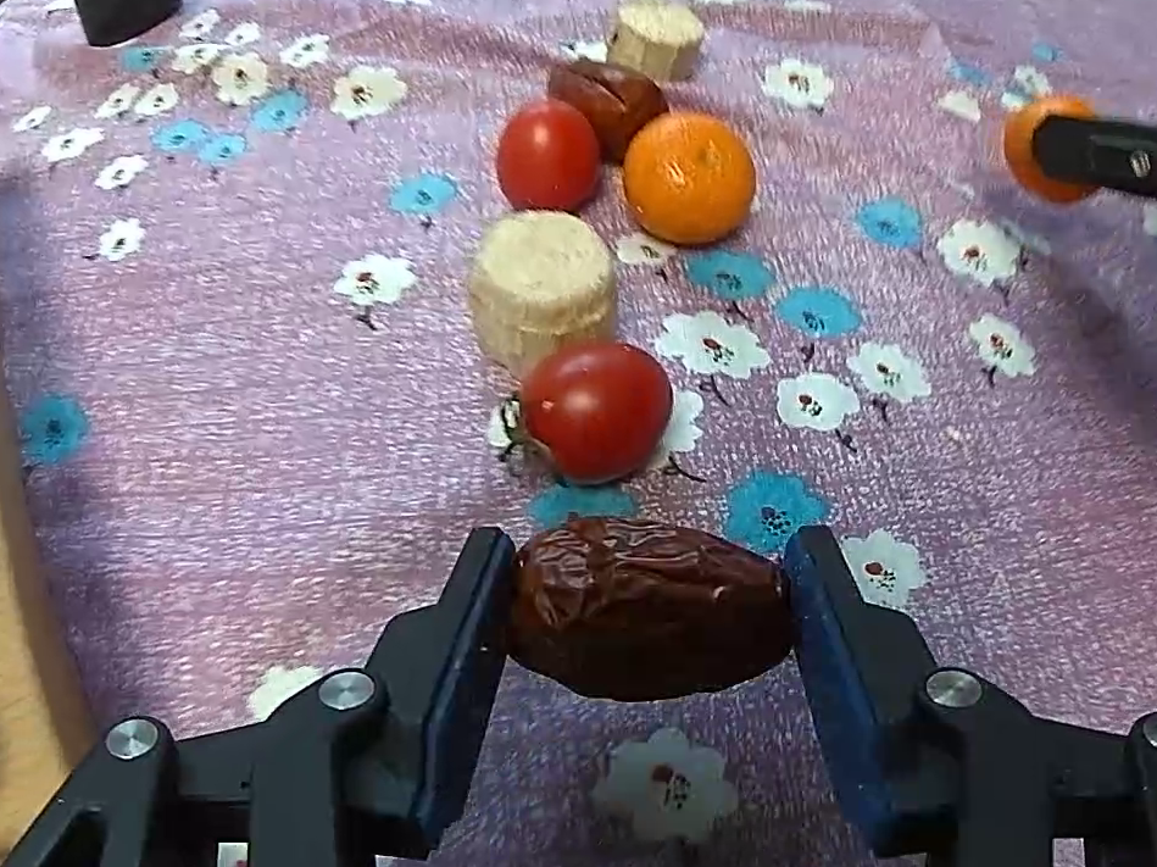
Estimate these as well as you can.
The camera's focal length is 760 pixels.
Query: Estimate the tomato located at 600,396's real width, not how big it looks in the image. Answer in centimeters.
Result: Looks like 3.0 cm.
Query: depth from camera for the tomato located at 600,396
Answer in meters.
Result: It's about 0.149 m away.
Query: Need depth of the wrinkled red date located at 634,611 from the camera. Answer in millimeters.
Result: The depth is 101 mm.
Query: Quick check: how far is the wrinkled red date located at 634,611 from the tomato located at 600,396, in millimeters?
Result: ~56 mm
